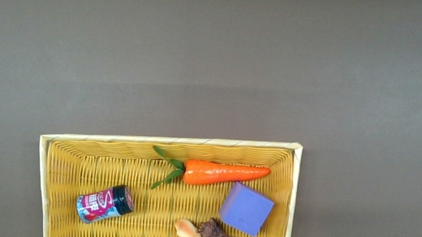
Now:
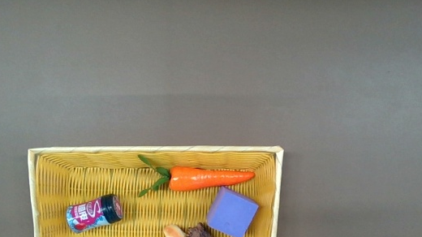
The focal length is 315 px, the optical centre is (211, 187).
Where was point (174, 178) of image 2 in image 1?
[188, 171]
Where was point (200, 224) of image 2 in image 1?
[212, 219]
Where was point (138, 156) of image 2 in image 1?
[153, 147]
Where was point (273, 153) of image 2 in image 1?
[292, 150]
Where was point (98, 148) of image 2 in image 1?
[112, 137]
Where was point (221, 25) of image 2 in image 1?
[243, 16]
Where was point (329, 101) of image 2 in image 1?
[350, 99]
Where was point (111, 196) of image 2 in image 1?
[123, 187]
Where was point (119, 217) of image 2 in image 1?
[130, 209]
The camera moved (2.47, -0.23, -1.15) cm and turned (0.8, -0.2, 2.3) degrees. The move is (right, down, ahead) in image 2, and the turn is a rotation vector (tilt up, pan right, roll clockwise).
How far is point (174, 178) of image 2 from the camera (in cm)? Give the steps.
Match in image 1: (188, 171)
Lens distortion: small
Corrected for the turn = (188, 171) rotated by (-0.8, 0.2, -2.3) degrees = (189, 176)
Shift in x = 189 - 174 = 15 px
Pixels from centre = 189 - 211 = -22 px
Depth = (focal length × move right - pixels from centre × move ahead) / shift = (315 × 2.47 - (-22) × (-1.15)) / 15 = (778.05 - 25.3) / 15 = 752.75 / 15 = 50.2 cm
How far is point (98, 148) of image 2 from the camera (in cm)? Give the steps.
Match in image 1: (112, 137)
Lens distortion: small
Corrected for the turn = (112, 137) rotated by (-0.8, 0.2, -2.3) degrees = (112, 146)
Shift in x = 112 - 98 = 14 px
Pixels from centre = 112 - 211 = -99 px
Depth = (focal length × move right - pixels from centre × move ahead) / shift = (315 × 2.47 - (-99) × (-1.15)) / 14 = (778.05 - 113.85) / 14 = 664.2 / 14 = 47.4 cm
